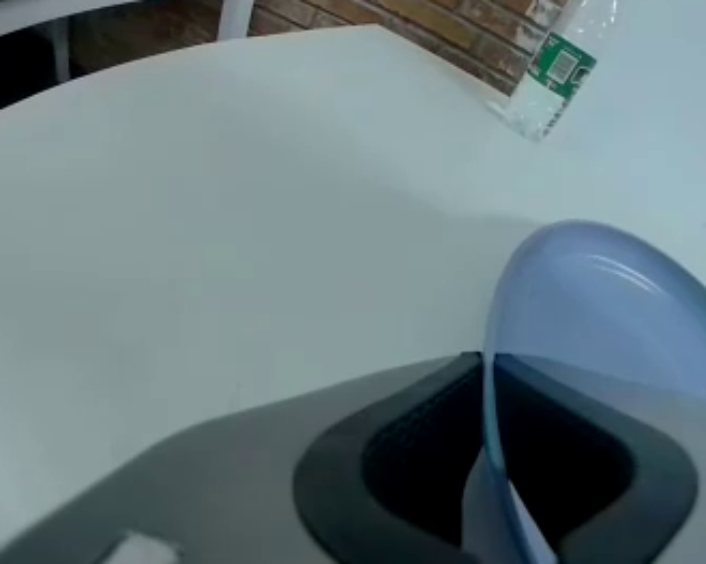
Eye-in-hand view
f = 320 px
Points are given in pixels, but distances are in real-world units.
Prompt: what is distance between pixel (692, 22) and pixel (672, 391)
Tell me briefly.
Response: distance from pixel (692, 22) to pixel (672, 391) is roughly 46.9 centimetres

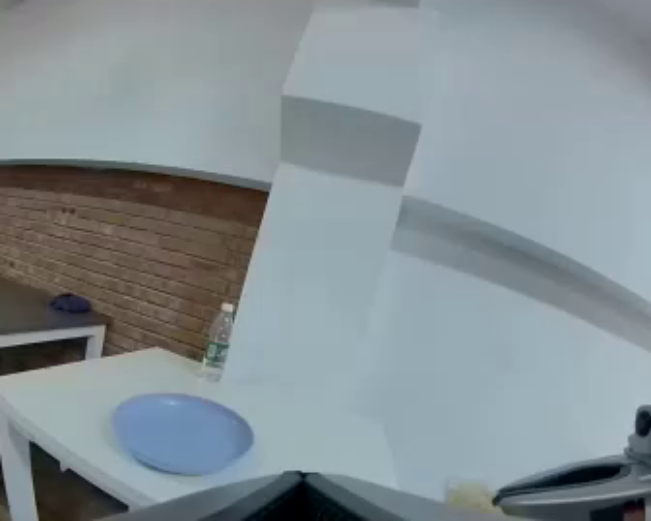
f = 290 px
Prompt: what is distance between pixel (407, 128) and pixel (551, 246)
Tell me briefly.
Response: distance from pixel (407, 128) to pixel (551, 246) is roughly 61.5 centimetres

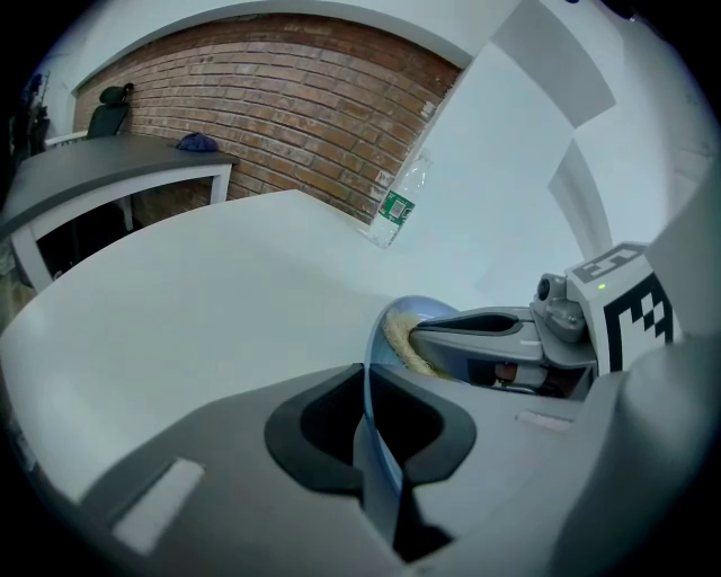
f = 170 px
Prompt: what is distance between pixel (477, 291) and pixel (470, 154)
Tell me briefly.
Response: distance from pixel (477, 291) to pixel (470, 154) is roughly 45.5 centimetres

